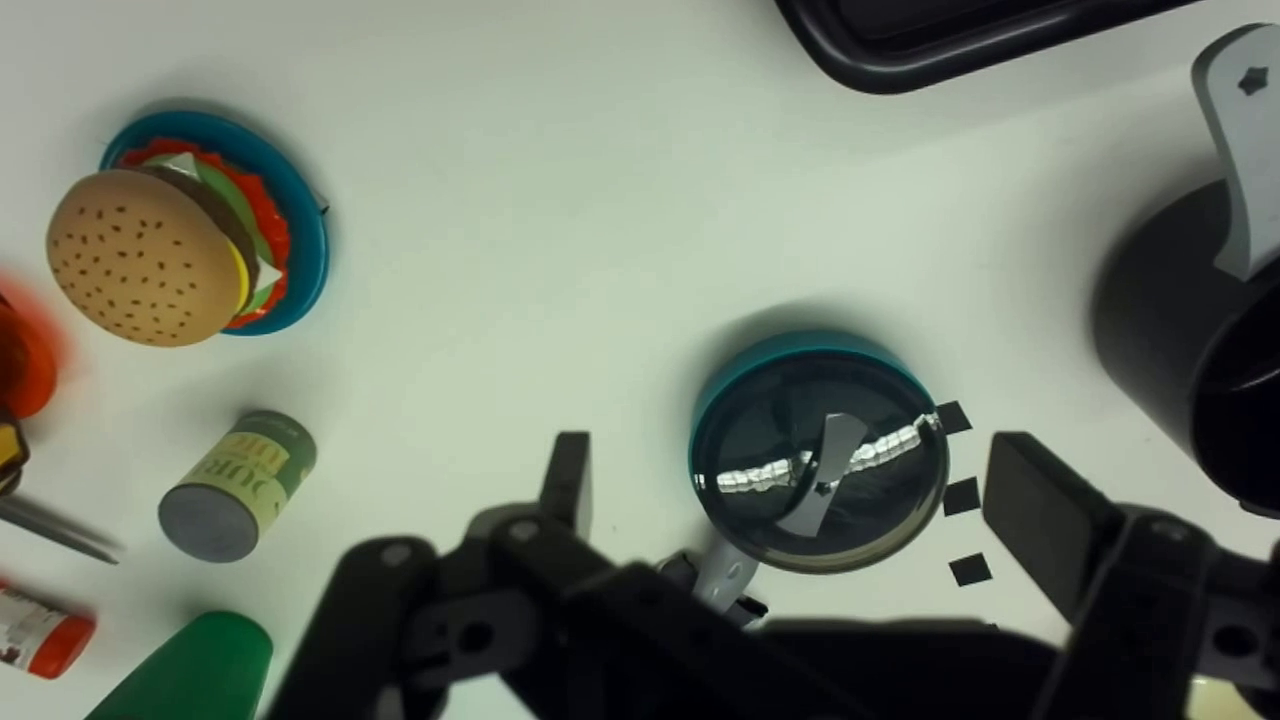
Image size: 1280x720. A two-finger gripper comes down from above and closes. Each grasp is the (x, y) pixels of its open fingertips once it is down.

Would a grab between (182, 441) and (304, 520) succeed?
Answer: Yes

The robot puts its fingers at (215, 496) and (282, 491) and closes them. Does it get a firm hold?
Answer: No

